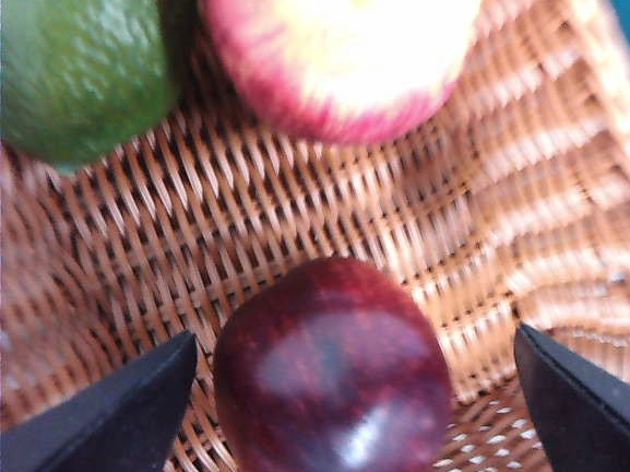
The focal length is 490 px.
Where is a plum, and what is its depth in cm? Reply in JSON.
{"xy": [334, 374], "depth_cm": 10.9}
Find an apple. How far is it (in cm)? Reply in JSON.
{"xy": [345, 43], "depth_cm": 10.9}
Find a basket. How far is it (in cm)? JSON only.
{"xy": [546, 234], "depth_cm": 16.2}
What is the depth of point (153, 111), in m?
0.135
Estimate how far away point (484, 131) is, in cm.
16.7
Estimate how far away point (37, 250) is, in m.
0.143
